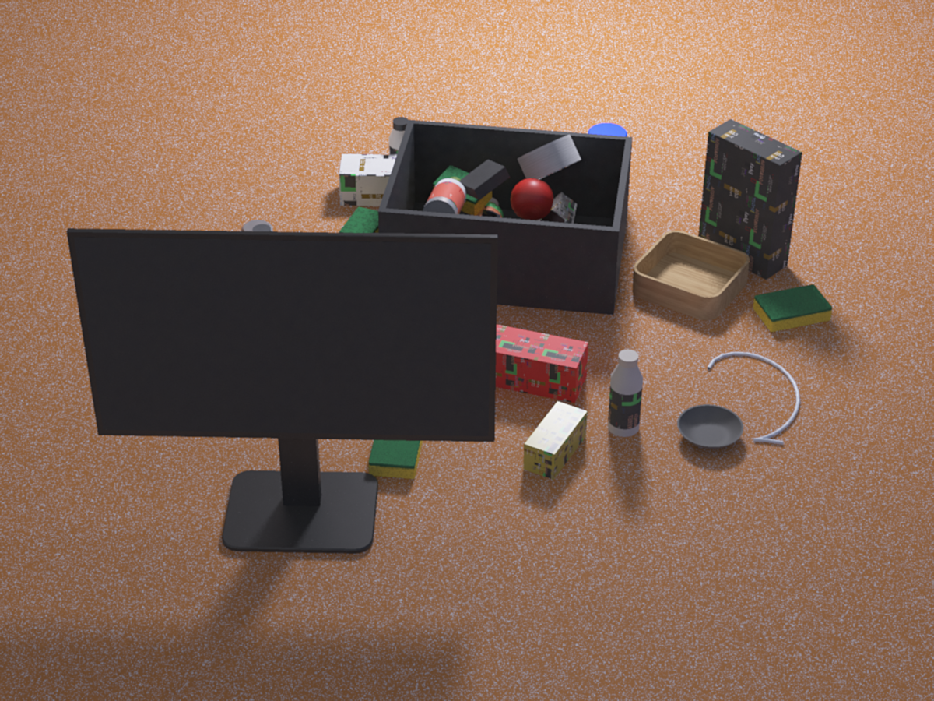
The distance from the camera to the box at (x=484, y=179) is 318 cm.
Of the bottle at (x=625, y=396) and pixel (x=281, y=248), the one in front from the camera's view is pixel (x=281, y=248).
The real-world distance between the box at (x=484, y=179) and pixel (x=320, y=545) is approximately 81 cm.
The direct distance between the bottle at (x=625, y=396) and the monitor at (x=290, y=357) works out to 56 cm.
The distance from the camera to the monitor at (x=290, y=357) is 255 cm.
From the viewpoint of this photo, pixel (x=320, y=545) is 267 cm away.
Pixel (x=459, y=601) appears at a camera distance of 260 cm.
